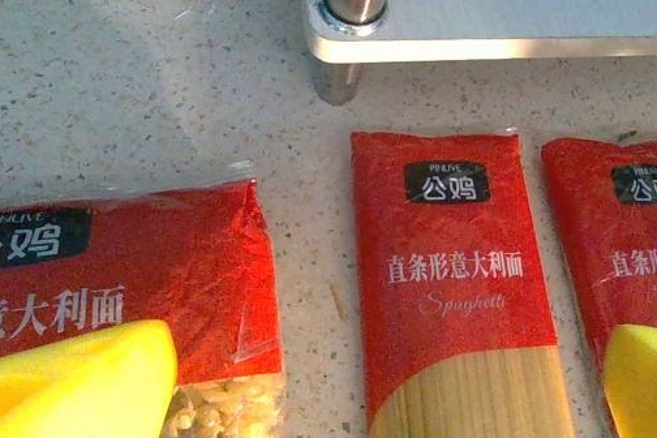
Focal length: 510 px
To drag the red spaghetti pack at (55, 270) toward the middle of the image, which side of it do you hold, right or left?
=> right
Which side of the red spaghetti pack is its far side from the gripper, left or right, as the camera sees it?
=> left
